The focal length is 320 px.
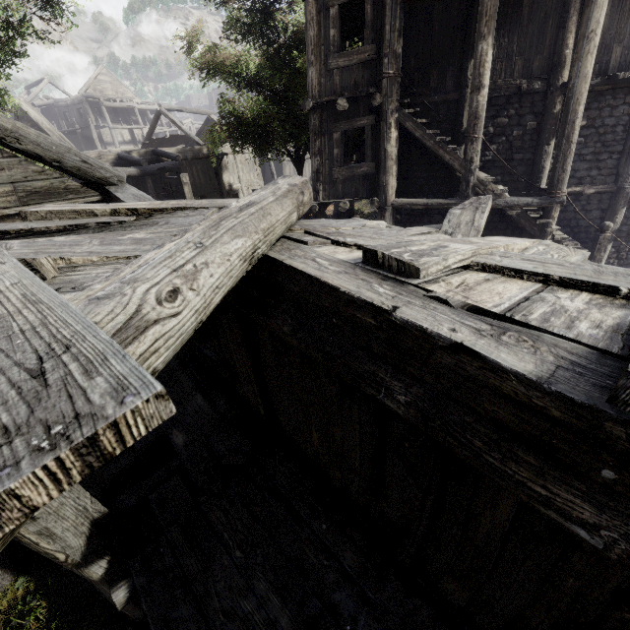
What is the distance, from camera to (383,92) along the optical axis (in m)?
8.66

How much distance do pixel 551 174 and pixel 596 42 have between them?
2810 millimetres

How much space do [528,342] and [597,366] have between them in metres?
0.26

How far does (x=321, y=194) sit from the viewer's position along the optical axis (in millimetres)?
10352

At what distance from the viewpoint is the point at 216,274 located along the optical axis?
1650mm

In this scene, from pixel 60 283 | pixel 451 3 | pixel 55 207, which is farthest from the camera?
pixel 451 3

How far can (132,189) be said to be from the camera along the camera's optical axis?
5559 mm

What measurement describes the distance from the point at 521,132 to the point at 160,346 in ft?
42.1

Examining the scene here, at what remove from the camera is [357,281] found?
6.91 feet

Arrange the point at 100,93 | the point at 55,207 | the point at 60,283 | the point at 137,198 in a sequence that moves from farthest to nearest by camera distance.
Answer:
the point at 100,93, the point at 137,198, the point at 55,207, the point at 60,283

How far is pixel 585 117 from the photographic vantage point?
9.61 meters

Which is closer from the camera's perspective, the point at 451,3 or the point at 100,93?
the point at 451,3

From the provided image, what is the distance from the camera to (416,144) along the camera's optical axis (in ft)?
35.9

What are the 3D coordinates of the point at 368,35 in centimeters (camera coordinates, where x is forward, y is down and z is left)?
(832, -737, -142)

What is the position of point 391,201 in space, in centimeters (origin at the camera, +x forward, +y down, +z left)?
(983, -355, -238)

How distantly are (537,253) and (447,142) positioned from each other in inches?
375

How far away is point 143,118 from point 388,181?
156 feet

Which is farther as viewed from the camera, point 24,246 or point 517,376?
point 24,246

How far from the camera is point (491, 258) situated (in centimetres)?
248

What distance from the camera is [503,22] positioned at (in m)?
9.03

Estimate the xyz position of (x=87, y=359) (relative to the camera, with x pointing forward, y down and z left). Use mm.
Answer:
(854, 121, 618)

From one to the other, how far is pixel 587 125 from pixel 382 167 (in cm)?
649

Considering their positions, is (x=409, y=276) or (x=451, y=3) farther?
(x=451, y=3)
